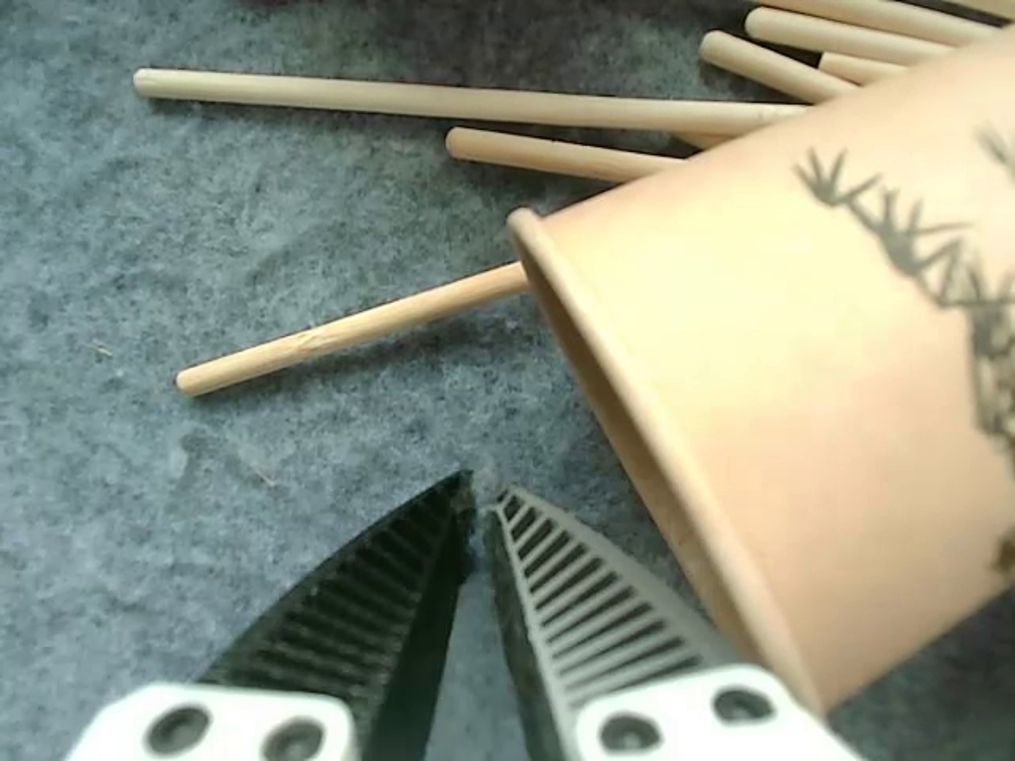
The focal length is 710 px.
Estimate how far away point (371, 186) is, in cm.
14.6
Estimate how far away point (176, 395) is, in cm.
14.5
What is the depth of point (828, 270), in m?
0.065
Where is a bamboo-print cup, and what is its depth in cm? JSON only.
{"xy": [781, 309], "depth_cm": 6.5}
